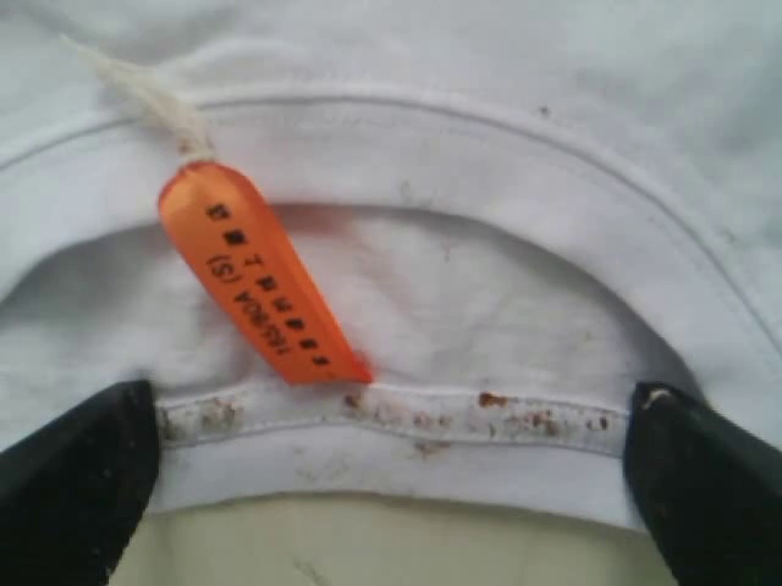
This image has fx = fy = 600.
- how long is the orange tag actually, not in the image
- ~4.9 centimetres
- To pick up the orange tag, how wide is it across?
- ~1.6 centimetres
